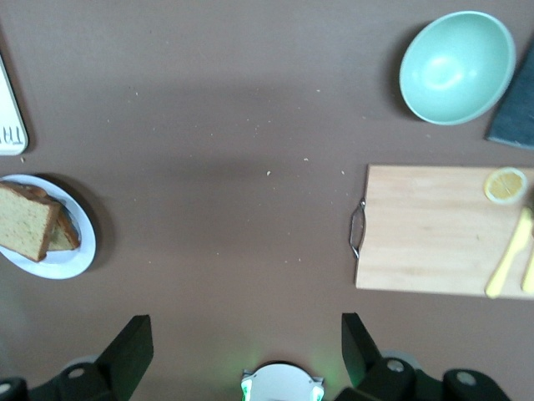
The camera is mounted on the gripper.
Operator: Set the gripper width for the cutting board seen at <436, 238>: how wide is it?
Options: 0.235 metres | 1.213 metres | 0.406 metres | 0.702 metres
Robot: 0.235 metres
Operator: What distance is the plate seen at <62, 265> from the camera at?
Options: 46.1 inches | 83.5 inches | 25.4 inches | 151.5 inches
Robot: 25.4 inches
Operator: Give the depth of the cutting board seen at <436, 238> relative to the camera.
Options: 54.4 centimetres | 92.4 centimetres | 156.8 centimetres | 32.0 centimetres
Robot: 54.4 centimetres
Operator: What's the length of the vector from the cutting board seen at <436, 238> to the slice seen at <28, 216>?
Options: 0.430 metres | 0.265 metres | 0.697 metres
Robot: 0.697 metres
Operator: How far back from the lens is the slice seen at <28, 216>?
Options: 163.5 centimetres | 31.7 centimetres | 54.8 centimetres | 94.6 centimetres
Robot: 54.8 centimetres
